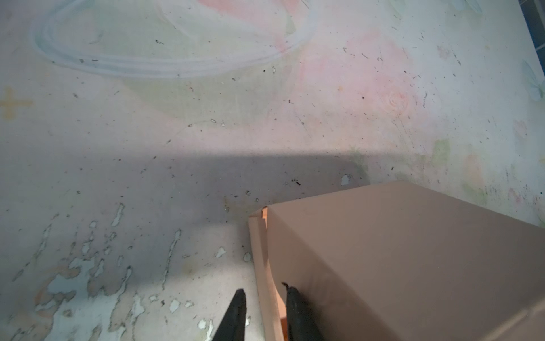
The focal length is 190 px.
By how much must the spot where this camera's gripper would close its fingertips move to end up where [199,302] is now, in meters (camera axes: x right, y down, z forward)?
(-0.053, 0.039, 0.057)

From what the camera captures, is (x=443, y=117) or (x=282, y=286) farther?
(x=443, y=117)

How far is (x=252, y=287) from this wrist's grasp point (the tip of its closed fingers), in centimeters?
7.8

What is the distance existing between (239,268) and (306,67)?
213 millimetres

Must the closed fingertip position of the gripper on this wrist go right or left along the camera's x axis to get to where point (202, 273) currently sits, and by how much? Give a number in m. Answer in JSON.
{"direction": "left", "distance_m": 0.052}

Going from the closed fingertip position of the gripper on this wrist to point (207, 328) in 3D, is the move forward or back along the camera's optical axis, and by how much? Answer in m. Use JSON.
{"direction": "forward", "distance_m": 0.055}

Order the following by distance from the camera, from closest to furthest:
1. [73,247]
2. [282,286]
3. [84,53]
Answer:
[282,286] < [73,247] < [84,53]

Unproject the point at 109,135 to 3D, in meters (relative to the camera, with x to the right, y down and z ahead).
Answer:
(-0.126, -0.035, 0.154)

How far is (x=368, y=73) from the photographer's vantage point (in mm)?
249

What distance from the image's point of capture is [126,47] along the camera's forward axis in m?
0.168

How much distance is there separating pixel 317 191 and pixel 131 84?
193 mm

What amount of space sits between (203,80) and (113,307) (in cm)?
18.7

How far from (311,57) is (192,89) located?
0.143 m

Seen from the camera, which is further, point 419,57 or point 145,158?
point 419,57

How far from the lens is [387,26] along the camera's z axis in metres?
0.277

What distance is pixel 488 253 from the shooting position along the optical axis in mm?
92

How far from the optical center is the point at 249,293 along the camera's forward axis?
163mm

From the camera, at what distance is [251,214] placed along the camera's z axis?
17.4cm

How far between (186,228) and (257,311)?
0.291 feet

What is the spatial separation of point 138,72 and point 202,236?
0.475 feet

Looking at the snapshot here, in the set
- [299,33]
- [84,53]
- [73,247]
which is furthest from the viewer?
[299,33]

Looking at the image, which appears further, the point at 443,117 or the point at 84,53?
the point at 443,117

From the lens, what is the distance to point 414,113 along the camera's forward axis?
26.3cm

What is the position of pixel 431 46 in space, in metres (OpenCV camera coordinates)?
(0.259, -0.200, 0.300)

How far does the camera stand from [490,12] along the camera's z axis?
1.240 feet

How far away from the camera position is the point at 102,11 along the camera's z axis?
0.167 m

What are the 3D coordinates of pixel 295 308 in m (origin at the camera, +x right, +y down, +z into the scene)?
(0.012, 0.048, 0.077)
